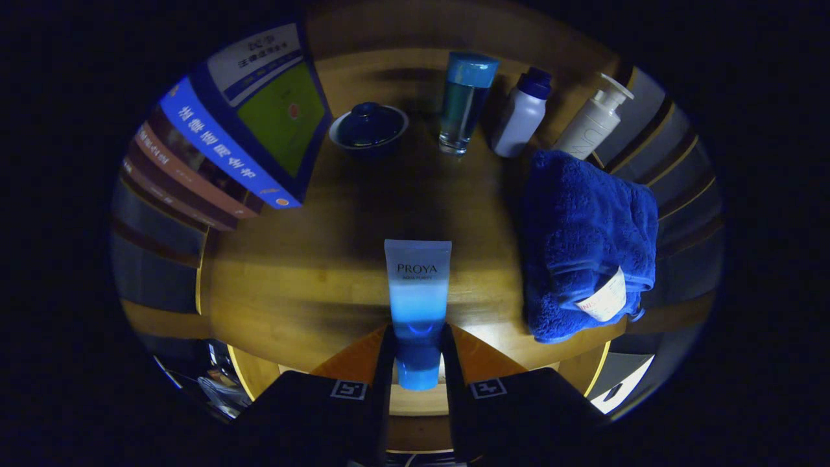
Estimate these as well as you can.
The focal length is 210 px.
The estimated width of the blue tube is 3.4 centimeters.
Judging by eye, the wooden counter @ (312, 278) is 16.8 centimeters from the camera.
